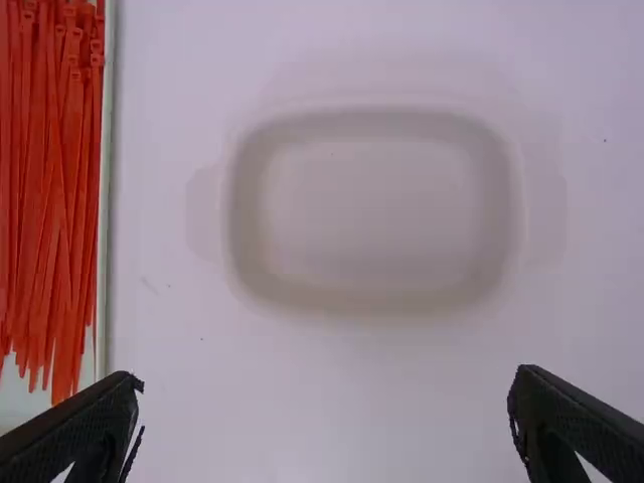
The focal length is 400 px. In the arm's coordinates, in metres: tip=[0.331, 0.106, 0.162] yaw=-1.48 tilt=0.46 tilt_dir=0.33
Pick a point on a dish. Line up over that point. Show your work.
Dish: pixel (233, 201)
Going straight down, the gripper lands at: (358, 291)
Offset right in the picture: about -0.082 m
Offset up in the picture: about 0.064 m
Picture right, in the arm's axes = (cos(yaw), sin(yaw)) = (cos(-1.48), sin(-1.48)) = (0.091, -0.996)
Picture up, in the arm's axes = (-sin(yaw), cos(yaw)) = (0.996, 0.091)
Move = offset right * picture right + offset up * picture up = -0.082 * (0.091, -0.996) + 0.064 * (0.996, 0.091) = (0.056, 0.087) m
Goal = tip + move = (0.331, 0.106) + (0.056, 0.087) = (0.387, 0.193) m
Length of the move = sqrt(0.056^2 + 0.087^2) = 0.103 m
Lined up before the move (within 0.02 m)? 0.103 >= 0.02, so no
